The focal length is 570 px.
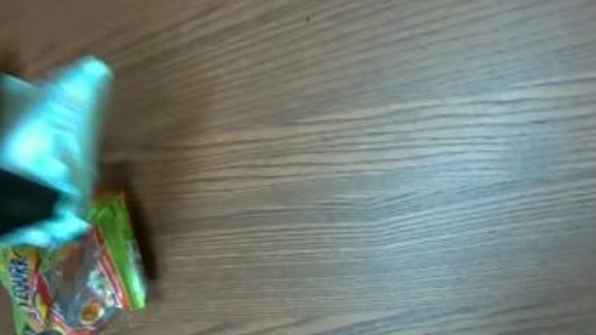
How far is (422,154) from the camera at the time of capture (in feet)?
1.463

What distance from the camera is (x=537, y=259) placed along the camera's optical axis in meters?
0.411

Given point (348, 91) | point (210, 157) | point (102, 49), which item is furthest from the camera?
point (102, 49)

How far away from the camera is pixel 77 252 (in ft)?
1.624

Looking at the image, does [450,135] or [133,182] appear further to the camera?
[133,182]

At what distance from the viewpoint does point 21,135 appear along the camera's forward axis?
0.387 meters

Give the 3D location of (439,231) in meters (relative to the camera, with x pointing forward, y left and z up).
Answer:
(0.436, -0.110, -0.049)

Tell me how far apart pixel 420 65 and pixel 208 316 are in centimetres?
27.8

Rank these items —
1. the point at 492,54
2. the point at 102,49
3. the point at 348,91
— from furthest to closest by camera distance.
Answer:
the point at 102,49 → the point at 348,91 → the point at 492,54

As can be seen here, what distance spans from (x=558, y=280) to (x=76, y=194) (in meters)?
0.345

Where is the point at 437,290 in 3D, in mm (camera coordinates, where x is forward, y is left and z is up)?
(432, -108, -94)

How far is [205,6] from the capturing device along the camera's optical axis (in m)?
0.524

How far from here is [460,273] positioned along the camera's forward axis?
428 millimetres

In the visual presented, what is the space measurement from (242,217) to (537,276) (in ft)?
0.792

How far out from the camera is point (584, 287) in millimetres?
398

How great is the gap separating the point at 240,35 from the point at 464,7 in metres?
0.195

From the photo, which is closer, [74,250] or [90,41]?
[74,250]

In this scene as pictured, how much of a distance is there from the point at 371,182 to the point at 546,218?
0.135m

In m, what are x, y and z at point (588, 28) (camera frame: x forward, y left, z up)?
(0.412, -0.218, 0.104)

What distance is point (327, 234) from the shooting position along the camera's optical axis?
0.466 meters

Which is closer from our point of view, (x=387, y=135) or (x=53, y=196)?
(x=53, y=196)

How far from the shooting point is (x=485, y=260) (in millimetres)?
423

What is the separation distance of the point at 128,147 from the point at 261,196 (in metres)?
0.143
